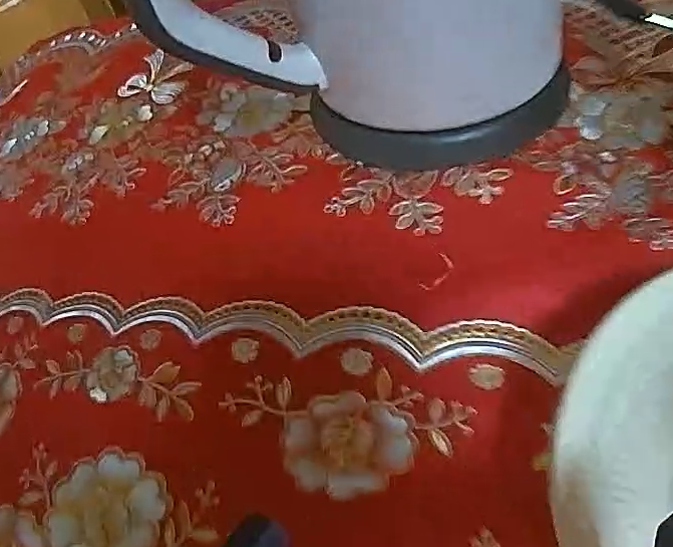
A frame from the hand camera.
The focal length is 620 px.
**Question:** The surface at (459, 197) or the surface at (121, 476): which one is farther away from the camera? Tell me briefly.
**Answer:** Looks like the surface at (459, 197).

**Question:** The surface at (253, 291) or the surface at (158, 475): which one is farther away from the camera? Tell me briefly.
**Answer:** Looks like the surface at (253, 291).

**Question:** What's the 3D distance the surface at (253, 291) to the surface at (146, 397)? In cm, please. Tell me briefly.
**Answer:** Estimated: 6.7 centimetres.

**Question:** Estimate the real-world distance between the surface at (121, 476) and the surface at (48, 494). In cm, please. Tell me briefly.
**Answer:** Straight line: 4.2 centimetres.

**Question:** If I drew a straight line from the surface at (158, 475) to the surface at (459, 197), how long would it be? In cm, please. Tell me briefly.
**Answer:** About 17.9 centimetres, straight-line.

**Question:** Estimate the distance from the camera to the surface at (48, 494). In cm, please. Tell me briefly.
**Answer:** 24.4 centimetres, roughly.

**Question:** Say the depth of the surface at (146, 397). In cm, please. Tell me briefly.
**Answer:** That's 25.9 centimetres.

